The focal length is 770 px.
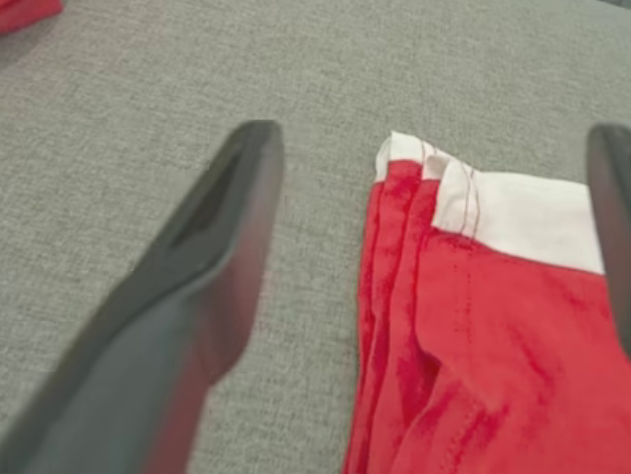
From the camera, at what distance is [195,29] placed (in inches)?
12.42

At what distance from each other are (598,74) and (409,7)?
0.099 metres

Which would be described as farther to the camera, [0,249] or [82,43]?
[82,43]

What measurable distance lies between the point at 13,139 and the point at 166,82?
5.8cm

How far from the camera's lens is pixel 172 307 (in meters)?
0.078

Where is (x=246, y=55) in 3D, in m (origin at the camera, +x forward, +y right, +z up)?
(0.309, -0.028, 0.074)

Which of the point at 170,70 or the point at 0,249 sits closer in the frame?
the point at 0,249

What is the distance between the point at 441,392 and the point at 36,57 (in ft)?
0.626

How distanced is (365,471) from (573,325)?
0.080 m

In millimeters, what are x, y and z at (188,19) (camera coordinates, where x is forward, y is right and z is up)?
(320, -53, 92)

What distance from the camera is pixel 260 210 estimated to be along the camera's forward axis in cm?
9.2

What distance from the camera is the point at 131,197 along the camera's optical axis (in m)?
0.250

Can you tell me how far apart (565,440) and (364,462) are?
0.175 feet

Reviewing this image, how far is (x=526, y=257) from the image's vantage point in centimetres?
25.0

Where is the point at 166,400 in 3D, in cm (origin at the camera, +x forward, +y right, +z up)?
(7.5, -1.3, -1.4)

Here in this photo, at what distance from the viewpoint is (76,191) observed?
0.248m

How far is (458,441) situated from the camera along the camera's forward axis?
0.650 ft

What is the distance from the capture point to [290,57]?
0.314m

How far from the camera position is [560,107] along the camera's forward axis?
0.325 metres
